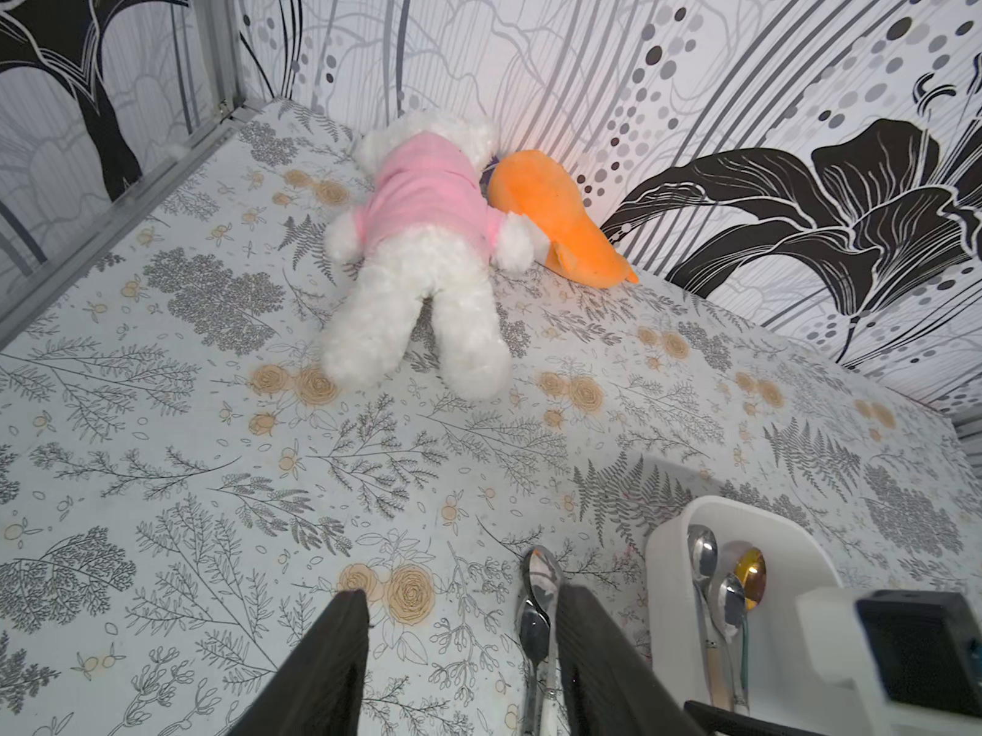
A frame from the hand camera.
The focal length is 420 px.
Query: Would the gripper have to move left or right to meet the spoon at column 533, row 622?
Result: Right.
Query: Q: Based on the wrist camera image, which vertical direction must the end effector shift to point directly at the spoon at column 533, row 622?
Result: Down.
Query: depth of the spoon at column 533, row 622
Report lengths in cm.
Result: 32.7 cm.
